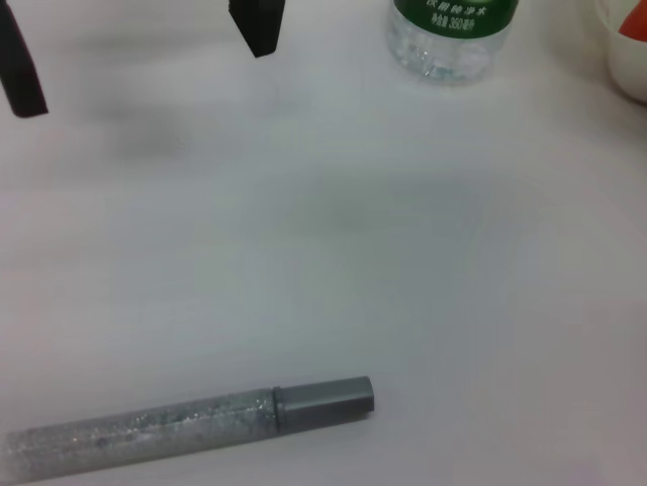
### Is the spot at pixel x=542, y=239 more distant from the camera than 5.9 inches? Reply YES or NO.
YES

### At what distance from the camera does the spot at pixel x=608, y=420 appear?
Estimated at 21.4 centimetres.

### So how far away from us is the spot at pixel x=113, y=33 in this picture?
Estimated at 31.0 centimetres.

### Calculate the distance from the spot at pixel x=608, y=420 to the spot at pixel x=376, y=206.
Approximately 11.8 centimetres.

